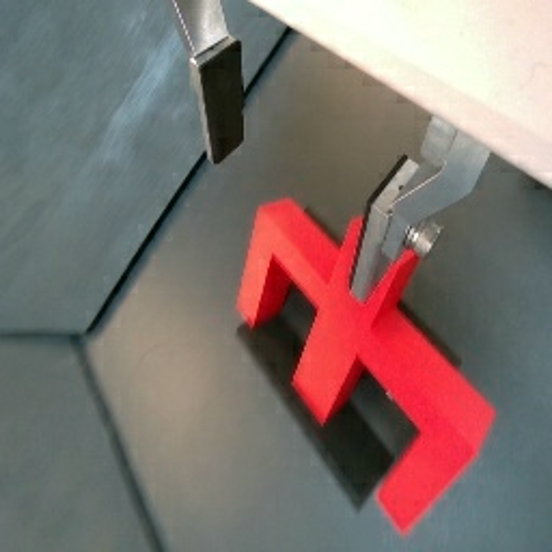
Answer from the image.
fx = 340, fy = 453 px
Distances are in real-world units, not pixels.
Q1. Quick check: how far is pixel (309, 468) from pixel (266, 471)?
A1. about 3.4 cm

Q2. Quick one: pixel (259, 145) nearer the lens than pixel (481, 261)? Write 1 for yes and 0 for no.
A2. 0

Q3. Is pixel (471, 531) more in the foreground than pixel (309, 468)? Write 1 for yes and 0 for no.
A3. 1

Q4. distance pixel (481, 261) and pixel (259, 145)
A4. about 20.3 cm

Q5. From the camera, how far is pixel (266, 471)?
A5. about 25.6 cm

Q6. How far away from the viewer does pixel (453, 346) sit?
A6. about 22.6 cm

